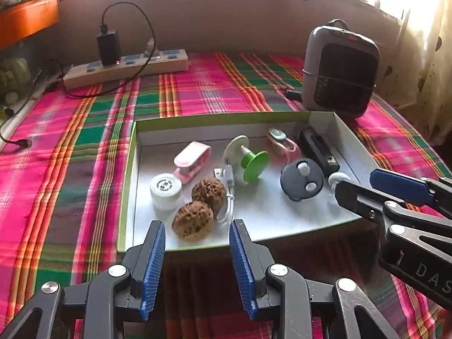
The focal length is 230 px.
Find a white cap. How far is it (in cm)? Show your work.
Position in the image: (164, 186)
Opposite edges: (166, 173), (166, 210)
Size in the image = 210 - 173 = 37 px
Physical size ≈ 3.2 cm
Depth = focal length × physical size / size in the image = 230 × 3.2 / 37 = 19.9 cm
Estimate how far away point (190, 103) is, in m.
0.323
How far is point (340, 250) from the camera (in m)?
0.160
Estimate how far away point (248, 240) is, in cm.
9.5
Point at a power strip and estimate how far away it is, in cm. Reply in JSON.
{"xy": [173, 60], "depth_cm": 40.2}
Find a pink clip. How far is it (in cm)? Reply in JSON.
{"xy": [193, 157], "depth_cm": 20.4}
